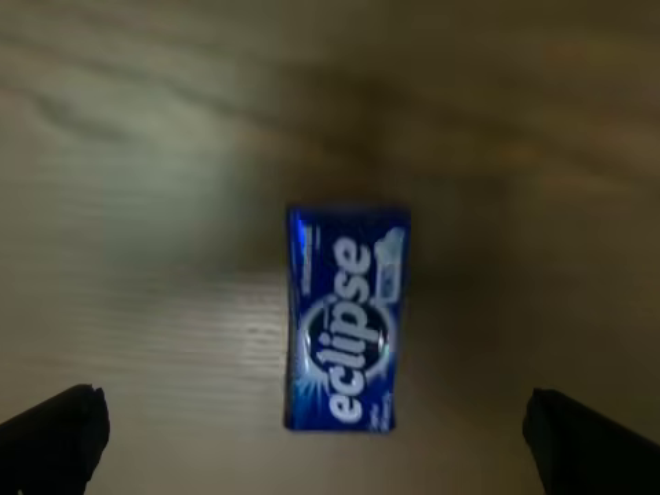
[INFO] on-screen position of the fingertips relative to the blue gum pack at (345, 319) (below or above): Below
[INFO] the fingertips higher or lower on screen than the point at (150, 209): Lower
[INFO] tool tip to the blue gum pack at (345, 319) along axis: 4.4cm
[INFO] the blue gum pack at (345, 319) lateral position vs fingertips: Right: 0.7cm
